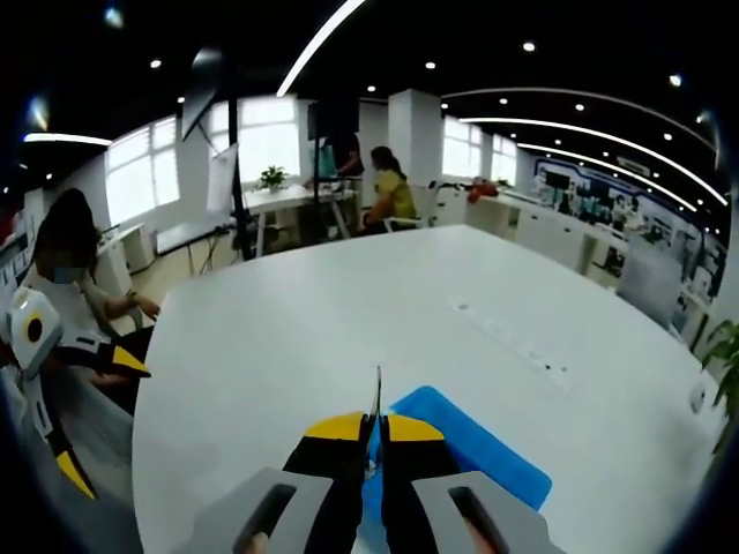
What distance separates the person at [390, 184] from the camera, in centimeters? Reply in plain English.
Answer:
From the lens, the person at [390, 184] is about 182 cm away.
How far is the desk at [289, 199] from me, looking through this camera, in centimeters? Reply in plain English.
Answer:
Measured from the camera, the desk at [289, 199] is 184 cm away.
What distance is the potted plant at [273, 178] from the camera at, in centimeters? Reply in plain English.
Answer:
From the lens, the potted plant at [273, 178] is about 261 cm away.
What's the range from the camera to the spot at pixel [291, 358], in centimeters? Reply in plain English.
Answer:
The distance between the lens and the spot at pixel [291, 358] is 32 cm.
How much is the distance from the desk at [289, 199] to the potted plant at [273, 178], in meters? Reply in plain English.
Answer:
Measured point to point, the desk at [289, 199] and the potted plant at [273, 178] are 1.14 m apart.
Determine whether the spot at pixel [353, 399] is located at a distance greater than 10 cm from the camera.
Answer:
yes
